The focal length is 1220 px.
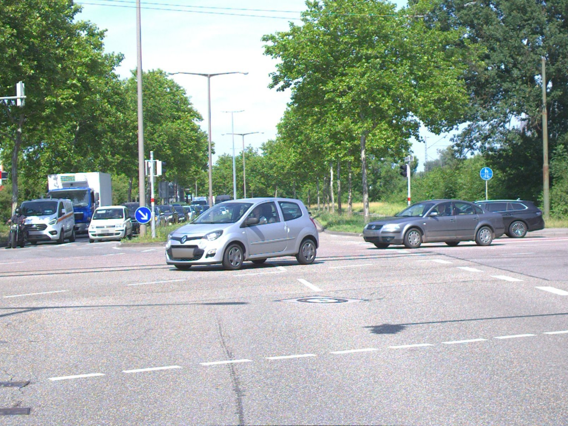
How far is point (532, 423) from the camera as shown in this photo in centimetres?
802

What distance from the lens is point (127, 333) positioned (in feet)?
42.9

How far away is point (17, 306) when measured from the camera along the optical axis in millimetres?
16490

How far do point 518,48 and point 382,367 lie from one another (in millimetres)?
54504

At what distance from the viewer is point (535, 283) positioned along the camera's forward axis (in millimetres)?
19963

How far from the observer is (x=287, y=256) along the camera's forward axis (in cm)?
2603

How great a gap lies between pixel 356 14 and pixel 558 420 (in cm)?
5025

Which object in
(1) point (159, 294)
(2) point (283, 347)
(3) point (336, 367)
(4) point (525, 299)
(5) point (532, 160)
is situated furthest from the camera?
(5) point (532, 160)

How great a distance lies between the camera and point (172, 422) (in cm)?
802

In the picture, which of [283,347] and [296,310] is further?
[296,310]

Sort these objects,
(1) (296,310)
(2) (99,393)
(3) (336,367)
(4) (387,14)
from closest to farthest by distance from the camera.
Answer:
1. (2) (99,393)
2. (3) (336,367)
3. (1) (296,310)
4. (4) (387,14)

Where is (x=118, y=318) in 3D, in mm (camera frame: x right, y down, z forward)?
(-2007, 1264, 14735)

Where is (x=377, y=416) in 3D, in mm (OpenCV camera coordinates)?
(632, 1363, 8182)

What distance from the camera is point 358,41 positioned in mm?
57284

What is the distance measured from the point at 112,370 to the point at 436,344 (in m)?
3.44

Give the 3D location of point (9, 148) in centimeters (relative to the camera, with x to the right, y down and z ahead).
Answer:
(-1743, -403, 7739)

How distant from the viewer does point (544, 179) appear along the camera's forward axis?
222 feet

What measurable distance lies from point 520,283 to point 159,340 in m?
9.11

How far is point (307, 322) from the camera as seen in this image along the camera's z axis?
14079 millimetres

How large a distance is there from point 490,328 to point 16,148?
64330mm

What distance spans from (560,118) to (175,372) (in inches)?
2379

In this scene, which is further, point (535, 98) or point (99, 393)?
point (535, 98)

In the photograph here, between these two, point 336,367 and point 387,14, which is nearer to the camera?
point 336,367
